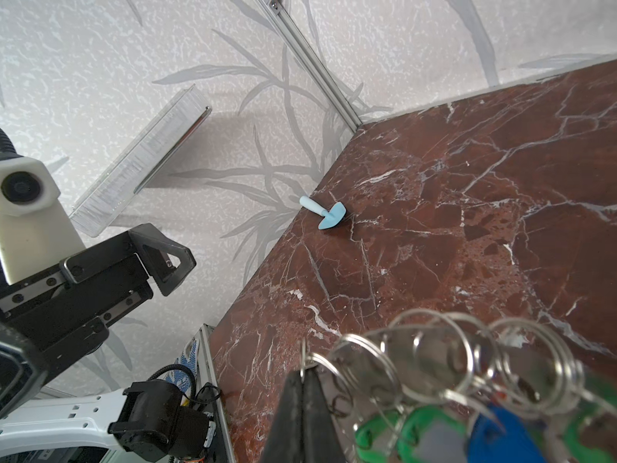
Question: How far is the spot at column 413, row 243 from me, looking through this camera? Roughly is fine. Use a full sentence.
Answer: Seen from the camera, the spot at column 413, row 243 lies at a depth of 39 centimeters.

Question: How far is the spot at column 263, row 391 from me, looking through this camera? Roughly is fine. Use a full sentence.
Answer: Seen from the camera, the spot at column 263, row 391 lies at a depth of 43 centimeters.

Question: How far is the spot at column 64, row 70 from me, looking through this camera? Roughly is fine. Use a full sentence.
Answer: Seen from the camera, the spot at column 64, row 70 lies at a depth of 52 centimeters.

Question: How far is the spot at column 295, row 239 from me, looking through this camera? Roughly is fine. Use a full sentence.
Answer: Seen from the camera, the spot at column 295, row 239 lies at a depth of 66 centimeters.

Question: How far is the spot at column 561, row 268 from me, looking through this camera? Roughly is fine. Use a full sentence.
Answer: Seen from the camera, the spot at column 561, row 268 lies at a depth of 26 centimeters.

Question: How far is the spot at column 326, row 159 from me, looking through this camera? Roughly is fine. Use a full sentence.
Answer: Seen from the camera, the spot at column 326, row 159 lies at a depth of 83 centimeters.

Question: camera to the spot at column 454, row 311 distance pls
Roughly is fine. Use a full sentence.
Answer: The distance between the lens and the spot at column 454, row 311 is 30 centimeters.

